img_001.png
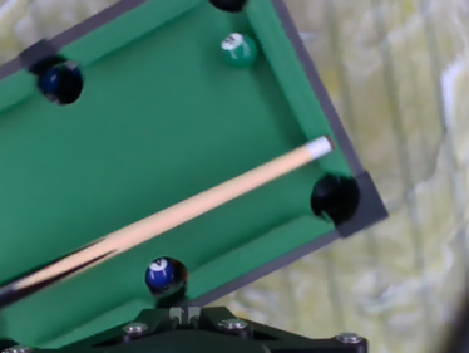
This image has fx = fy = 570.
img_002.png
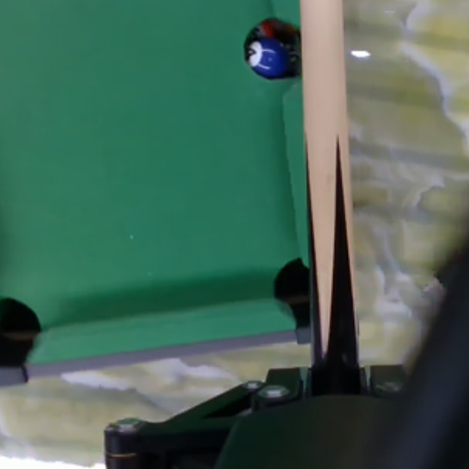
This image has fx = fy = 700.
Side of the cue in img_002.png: right.
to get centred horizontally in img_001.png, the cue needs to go right.
